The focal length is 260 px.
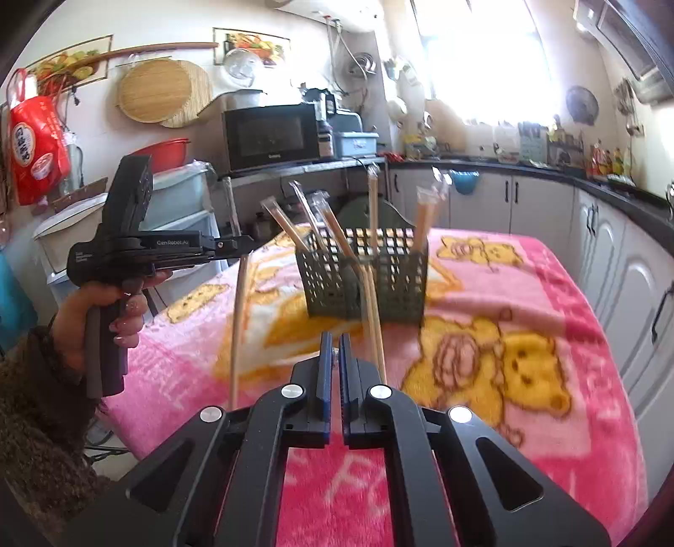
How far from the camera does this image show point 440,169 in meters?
1.437

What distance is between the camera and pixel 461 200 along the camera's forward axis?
143.1cm

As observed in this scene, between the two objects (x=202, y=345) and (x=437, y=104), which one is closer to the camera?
(x=202, y=345)

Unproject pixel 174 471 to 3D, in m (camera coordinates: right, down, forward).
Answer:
(-0.043, 0.052, 0.044)

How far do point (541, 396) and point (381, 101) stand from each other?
2.149 m

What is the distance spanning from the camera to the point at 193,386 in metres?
0.275

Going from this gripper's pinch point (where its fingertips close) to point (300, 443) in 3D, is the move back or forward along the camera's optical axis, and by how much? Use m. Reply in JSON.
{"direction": "back", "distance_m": 0.062}

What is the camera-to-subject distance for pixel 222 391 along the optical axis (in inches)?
10.58

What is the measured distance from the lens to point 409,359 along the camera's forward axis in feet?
0.947

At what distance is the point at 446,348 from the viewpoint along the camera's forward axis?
0.960 feet

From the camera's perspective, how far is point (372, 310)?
276mm

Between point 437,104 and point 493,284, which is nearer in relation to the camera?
point 493,284

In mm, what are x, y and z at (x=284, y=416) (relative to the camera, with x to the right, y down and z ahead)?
(-15, 42, 69)

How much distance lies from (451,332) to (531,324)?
0.423ft

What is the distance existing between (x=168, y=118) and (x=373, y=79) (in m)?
1.574

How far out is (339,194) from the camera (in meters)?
1.890

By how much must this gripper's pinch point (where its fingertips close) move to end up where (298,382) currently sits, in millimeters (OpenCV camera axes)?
(-14, 2, -41)

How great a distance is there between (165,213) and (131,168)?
727 millimetres

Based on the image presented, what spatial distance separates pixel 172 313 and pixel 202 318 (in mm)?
93

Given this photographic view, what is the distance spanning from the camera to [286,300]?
45.2 centimetres

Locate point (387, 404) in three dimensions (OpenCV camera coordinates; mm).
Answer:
(16, 39, 71)

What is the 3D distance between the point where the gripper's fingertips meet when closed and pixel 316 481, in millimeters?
141

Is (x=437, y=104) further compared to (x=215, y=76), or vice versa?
(x=437, y=104)

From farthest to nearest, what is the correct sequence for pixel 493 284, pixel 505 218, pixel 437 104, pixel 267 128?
pixel 437 104 > pixel 505 218 > pixel 267 128 > pixel 493 284

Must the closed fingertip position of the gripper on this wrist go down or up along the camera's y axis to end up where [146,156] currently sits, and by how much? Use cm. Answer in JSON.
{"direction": "up", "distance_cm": 14.3}

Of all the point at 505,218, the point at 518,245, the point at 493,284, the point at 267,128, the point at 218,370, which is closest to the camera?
the point at 218,370

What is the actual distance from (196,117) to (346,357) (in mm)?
1365
